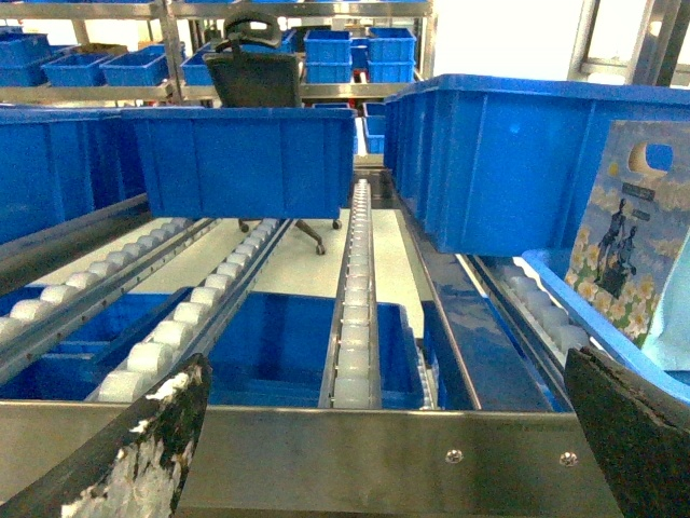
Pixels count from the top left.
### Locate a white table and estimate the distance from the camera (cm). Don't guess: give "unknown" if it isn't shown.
unknown

### Any bag in view? Write 1 for yes and 0 for no.
1

### Point to any roller lanes, then give the depth in cm. Don't guess: give "unknown" if it isn't shown.
(356, 301), 40.0 cm

